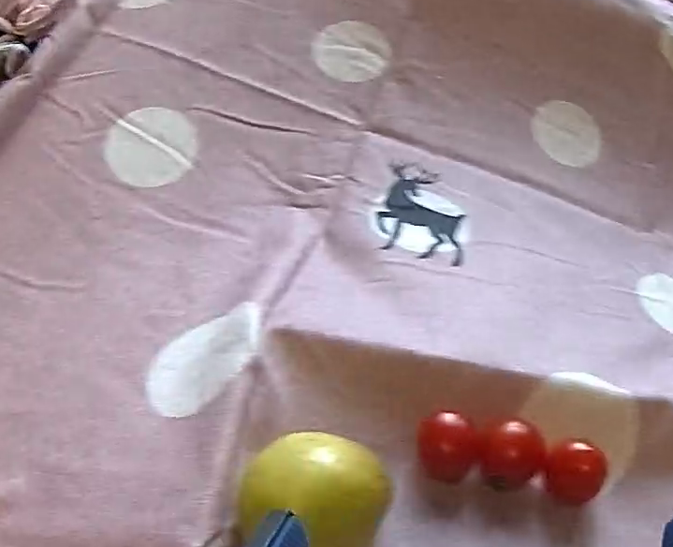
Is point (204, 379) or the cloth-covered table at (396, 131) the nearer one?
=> Point (204, 379).
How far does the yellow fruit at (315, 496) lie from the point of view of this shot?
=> 0.175 metres.
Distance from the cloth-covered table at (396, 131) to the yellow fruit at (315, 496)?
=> 0.312 metres.
